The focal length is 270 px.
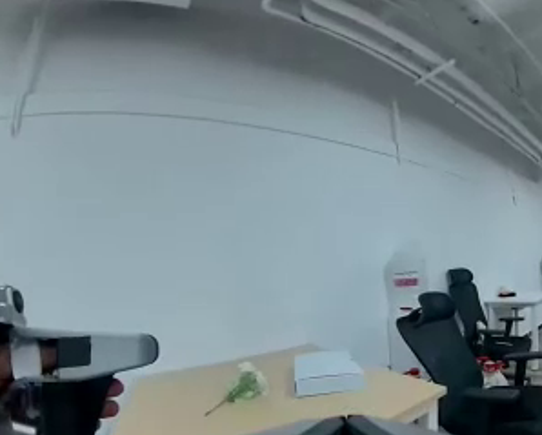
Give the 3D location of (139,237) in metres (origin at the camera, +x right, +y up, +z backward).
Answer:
(-0.672, -0.081, -1.424)

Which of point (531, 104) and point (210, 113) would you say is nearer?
point (210, 113)

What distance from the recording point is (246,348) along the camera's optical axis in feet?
4.670

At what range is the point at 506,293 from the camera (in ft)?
7.538

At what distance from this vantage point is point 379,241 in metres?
1.931

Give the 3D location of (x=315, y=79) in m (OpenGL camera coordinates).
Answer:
(0.302, 1.087, -2.128)

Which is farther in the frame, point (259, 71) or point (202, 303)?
point (259, 71)

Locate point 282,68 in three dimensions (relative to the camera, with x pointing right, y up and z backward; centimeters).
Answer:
(4.7, 110.7, -204.3)

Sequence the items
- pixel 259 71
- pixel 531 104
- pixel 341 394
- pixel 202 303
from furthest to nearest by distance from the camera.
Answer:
pixel 531 104 > pixel 259 71 > pixel 202 303 > pixel 341 394

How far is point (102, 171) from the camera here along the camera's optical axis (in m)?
1.450

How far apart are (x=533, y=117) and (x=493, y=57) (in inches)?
50.84

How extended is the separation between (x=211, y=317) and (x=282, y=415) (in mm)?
813

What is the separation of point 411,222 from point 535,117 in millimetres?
3116

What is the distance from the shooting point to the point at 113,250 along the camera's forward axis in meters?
1.367

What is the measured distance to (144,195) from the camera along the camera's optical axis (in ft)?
4.884

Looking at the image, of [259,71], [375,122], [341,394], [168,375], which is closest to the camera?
[341,394]

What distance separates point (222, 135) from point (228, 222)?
0.537 m

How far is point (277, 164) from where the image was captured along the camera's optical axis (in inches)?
71.02

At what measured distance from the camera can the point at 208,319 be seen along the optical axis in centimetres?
141.1

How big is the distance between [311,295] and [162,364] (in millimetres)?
923

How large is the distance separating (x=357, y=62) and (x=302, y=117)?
966 millimetres

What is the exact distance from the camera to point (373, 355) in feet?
5.426

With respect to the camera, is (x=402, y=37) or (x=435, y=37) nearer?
(x=402, y=37)
